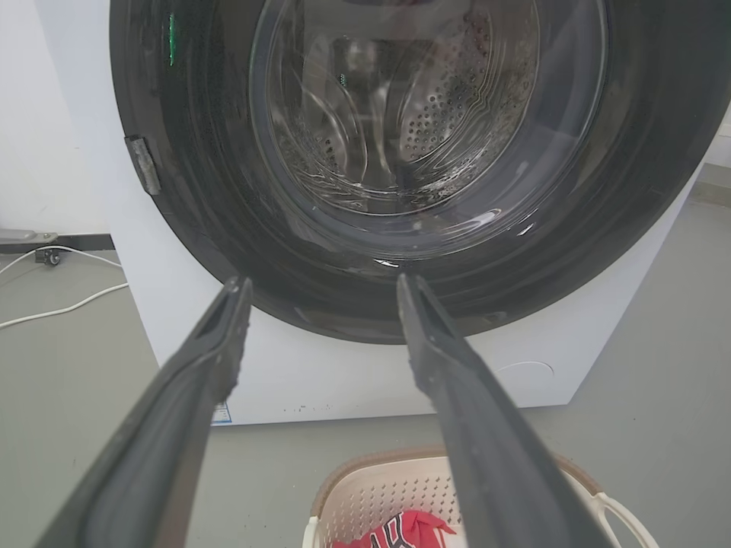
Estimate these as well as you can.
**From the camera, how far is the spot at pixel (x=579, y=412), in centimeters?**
65.8 cm

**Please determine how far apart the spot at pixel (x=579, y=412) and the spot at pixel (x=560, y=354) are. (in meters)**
0.181 m

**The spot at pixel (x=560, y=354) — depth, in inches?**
21.7 in

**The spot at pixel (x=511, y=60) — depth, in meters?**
0.356 m

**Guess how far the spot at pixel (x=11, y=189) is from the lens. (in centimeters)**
84.7 cm

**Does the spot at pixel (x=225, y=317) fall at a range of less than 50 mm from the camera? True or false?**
false

